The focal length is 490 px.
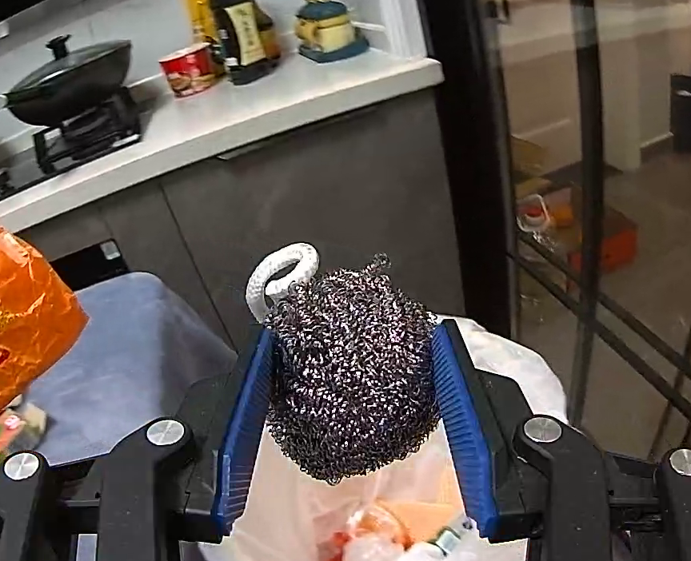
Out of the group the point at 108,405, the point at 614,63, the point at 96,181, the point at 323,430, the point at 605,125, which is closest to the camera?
the point at 323,430

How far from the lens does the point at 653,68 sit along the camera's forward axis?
419 millimetres

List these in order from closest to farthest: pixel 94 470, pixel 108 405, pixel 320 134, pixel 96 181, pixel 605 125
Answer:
pixel 94 470 < pixel 108 405 < pixel 605 125 < pixel 96 181 < pixel 320 134

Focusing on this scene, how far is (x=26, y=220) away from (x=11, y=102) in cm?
29.8

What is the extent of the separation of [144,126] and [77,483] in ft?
3.23

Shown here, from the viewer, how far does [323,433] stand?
4.65 inches

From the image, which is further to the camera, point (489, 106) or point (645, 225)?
point (489, 106)

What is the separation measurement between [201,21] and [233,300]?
725mm

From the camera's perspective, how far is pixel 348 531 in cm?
46.8

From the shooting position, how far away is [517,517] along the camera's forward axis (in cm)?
6.6

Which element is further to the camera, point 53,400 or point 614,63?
point 614,63

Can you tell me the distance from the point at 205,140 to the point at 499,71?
1.607 feet

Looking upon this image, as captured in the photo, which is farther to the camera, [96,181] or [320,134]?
[320,134]

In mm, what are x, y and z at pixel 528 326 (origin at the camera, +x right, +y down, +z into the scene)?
(378, 102, 985)

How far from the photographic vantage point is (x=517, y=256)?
908mm

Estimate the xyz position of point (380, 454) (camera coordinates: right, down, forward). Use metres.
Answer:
(0.009, 0.044, 0.120)

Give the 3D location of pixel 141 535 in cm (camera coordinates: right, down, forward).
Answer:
(-2.7, 3.5, 5.7)

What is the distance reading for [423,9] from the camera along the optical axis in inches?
31.64

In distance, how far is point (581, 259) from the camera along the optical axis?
0.71 meters

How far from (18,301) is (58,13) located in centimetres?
125.8

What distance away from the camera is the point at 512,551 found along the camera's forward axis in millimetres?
239

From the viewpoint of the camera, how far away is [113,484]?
66 mm

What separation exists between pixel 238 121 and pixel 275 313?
0.71 m
